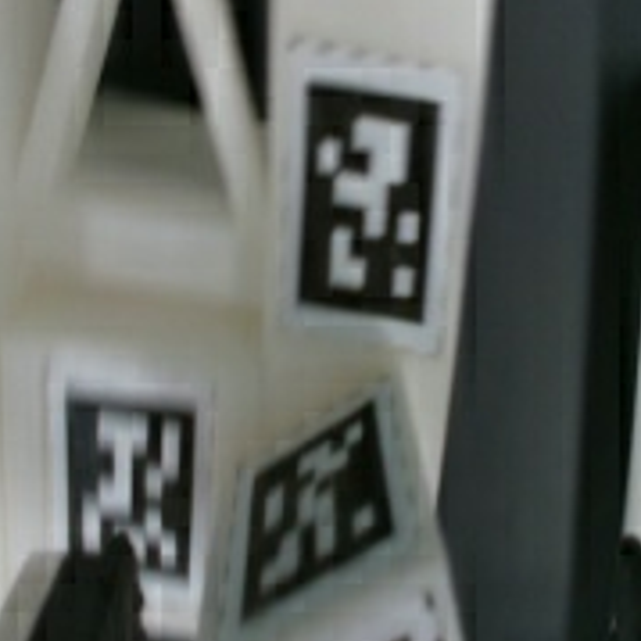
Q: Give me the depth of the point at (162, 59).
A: 17.4 cm
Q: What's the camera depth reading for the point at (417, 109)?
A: 12.2 cm
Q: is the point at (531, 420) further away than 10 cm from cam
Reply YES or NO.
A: YES
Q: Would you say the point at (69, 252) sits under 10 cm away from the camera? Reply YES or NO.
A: NO
